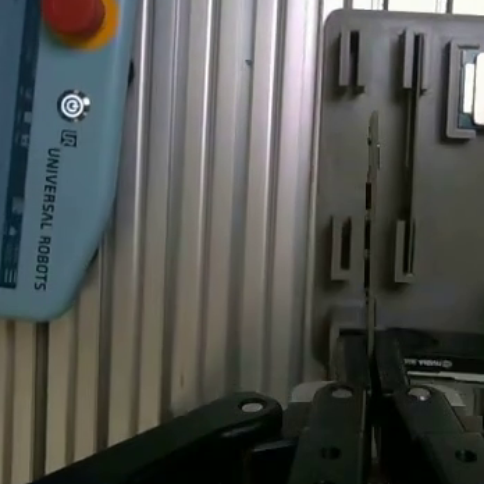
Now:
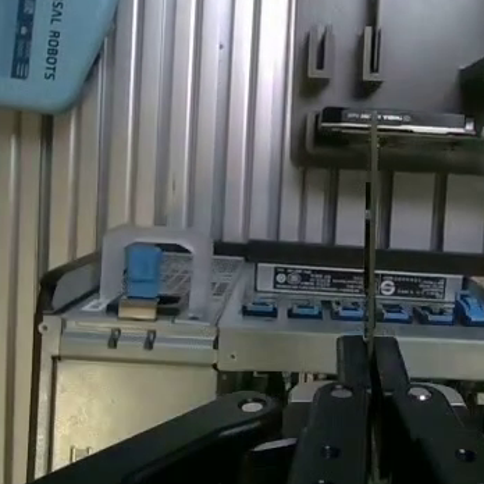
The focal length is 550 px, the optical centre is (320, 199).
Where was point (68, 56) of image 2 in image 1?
[61, 263]
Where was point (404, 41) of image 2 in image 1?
[440, 229]
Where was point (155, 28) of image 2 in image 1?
[159, 211]
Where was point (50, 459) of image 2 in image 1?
out of view
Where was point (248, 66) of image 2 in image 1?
[263, 251]
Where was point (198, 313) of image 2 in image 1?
out of view
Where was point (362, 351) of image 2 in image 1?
on the gripper
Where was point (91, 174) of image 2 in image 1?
[89, 372]
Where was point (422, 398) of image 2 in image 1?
on the gripper
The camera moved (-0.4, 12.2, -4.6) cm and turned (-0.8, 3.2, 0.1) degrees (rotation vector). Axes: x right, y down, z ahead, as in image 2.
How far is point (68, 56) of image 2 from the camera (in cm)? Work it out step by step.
Match in image 1: (61, 263)
Lens distortion: small
With the camera's turn undone = (61, 263) rotated by (0.8, -3.2, -0.1) degrees = (23, 257)
Disparity in y = 257 − 56 = 201 px
Pixels from centre = 257 − 199 = 58 px
Depth = (focal length × move down − pixels from centre × move ahead) / disparity = (550 × 12.2 − 58 × (-4.6)) / 201 = (6710 − (-266.8)) / 201 = 6976.8 / 201 = 34.7 cm
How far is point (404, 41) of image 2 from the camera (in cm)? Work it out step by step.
Match in image 1: (440, 229)
Lens distortion: small
With the camera's turn undone = (440, 229) rotated by (0.8, -3.2, -0.1) degrees = (408, 221)
Disparity in y = 221 − 41 = 180 px
Pixels from centre = 221 − 199 = 22 px
Depth = (focal length × move down − pixels from centre × move ahead) / disparity = (550 × 12.2 − 22 × (-4.6)) / 180 = (6710 − (-101.2)) / 180 = 6811.2 / 180 = 37.8 cm
